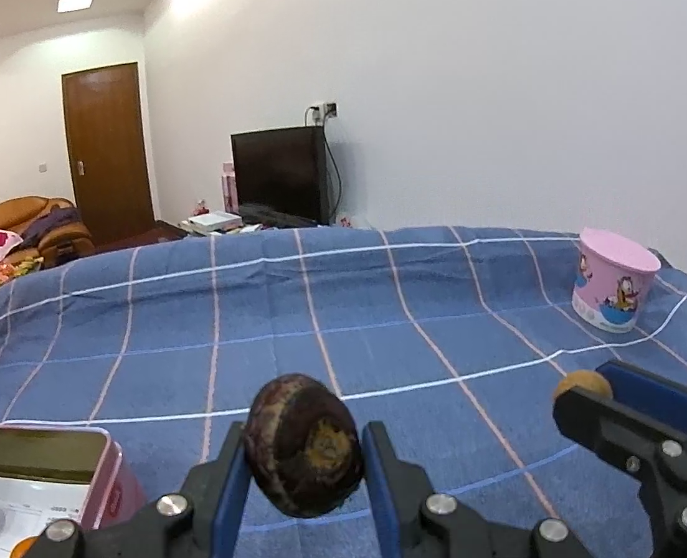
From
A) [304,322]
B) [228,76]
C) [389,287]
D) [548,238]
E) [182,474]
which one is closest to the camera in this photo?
[182,474]

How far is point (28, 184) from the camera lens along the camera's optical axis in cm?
286.8

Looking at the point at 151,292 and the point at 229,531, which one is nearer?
the point at 229,531

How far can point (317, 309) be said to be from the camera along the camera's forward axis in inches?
13.99

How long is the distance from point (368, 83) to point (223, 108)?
4.461 feet

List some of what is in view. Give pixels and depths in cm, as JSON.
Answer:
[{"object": "blue checked cloth", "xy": [380, 309], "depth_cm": 36.0}, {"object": "dark purple-brown fruit", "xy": [302, 453], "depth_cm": 9.4}]

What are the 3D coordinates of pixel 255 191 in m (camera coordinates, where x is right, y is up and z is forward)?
(-0.461, 0.480, 1.982)

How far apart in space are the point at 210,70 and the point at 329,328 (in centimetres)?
272.0

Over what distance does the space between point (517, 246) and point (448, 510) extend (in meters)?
0.403

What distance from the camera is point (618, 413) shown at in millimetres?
89

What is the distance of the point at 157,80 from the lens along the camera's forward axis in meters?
3.206

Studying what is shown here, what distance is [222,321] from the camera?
33.5 centimetres

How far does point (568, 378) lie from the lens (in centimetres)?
12.2

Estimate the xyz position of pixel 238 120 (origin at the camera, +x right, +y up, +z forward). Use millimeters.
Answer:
(-647, 1044, 2249)

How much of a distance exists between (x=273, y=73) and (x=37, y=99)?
2.984 metres

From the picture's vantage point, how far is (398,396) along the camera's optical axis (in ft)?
0.817

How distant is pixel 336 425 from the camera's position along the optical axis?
4.06 inches

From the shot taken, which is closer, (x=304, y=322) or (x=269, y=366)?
(x=269, y=366)
